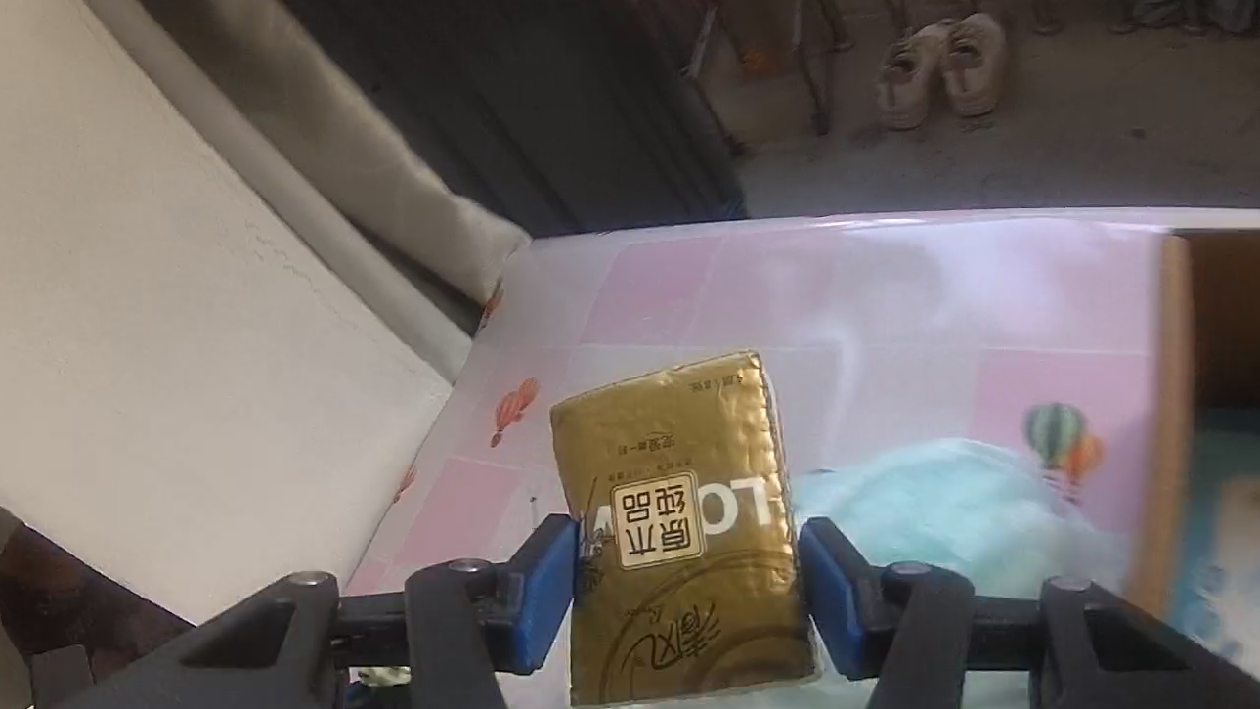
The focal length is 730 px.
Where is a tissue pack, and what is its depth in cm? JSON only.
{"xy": [678, 531], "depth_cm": 12.6}
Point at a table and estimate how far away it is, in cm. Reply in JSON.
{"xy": [872, 294], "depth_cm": 44.4}
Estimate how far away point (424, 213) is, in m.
0.575
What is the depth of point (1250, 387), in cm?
25.5
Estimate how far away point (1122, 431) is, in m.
0.314
